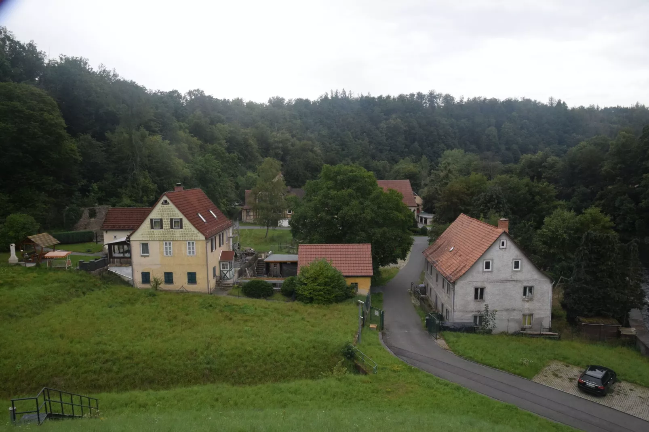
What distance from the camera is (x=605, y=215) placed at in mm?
53750

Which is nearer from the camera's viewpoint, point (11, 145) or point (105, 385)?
point (105, 385)

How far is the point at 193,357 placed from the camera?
68.6ft

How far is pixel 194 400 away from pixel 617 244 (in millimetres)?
30347

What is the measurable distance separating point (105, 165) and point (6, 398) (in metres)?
42.0

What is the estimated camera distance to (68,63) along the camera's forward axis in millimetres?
60938

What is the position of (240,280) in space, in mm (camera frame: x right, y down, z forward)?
(-6941, 5336, 34750)

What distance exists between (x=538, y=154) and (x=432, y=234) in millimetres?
38949

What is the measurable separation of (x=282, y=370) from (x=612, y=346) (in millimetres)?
22836

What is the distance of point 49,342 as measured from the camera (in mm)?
21453

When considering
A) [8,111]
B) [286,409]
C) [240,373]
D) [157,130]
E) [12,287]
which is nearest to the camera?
[286,409]

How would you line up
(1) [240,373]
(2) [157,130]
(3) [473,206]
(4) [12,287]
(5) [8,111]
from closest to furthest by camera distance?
(1) [240,373]
(4) [12,287]
(5) [8,111]
(3) [473,206]
(2) [157,130]

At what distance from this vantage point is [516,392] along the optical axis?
790 inches

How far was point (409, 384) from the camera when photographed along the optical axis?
1939 cm

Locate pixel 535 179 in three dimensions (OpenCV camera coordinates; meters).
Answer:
(30.92, -5.30, 61.47)

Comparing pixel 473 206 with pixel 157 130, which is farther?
pixel 157 130

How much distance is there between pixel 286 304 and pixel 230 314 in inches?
167

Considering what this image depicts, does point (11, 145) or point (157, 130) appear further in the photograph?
point (157, 130)

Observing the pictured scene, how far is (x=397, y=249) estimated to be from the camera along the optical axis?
37.2 m

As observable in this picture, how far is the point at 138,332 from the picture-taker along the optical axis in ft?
76.7

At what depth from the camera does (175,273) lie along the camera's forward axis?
3284cm

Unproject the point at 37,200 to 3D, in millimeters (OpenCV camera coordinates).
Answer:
(-30629, -1617, 44781)

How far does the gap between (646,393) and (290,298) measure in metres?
21.5
